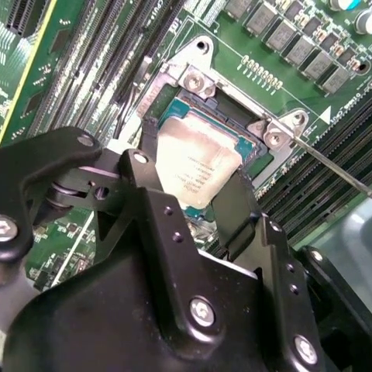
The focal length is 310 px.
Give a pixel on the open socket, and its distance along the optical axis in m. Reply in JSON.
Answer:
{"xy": [252, 138], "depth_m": 0.150}

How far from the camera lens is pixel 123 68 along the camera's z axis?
0.436ft

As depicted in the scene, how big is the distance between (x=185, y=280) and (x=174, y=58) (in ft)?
0.326

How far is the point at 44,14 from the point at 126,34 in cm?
3.5

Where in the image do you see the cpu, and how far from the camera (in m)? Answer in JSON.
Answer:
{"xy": [196, 168], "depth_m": 0.147}

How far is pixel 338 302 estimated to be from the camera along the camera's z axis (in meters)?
0.098

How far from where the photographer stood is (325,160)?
0.119 m

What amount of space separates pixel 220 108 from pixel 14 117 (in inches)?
3.45

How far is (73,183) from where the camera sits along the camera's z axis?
0.097 metres

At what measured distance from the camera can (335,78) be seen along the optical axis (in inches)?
5.16

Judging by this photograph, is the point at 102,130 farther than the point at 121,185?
Yes

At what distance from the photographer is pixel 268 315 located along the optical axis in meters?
0.078

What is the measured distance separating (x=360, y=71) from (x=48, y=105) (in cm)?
14.0

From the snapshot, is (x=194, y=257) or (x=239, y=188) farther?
(x=239, y=188)

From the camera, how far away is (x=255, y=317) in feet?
0.257

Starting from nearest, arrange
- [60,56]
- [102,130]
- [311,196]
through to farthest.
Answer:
[60,56] < [102,130] < [311,196]

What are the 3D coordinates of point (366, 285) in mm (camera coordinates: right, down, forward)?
(85, 47, 150)

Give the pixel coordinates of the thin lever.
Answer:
[339,174]

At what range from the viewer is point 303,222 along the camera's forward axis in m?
0.178

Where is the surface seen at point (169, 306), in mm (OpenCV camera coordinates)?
(-3, 24, 61)
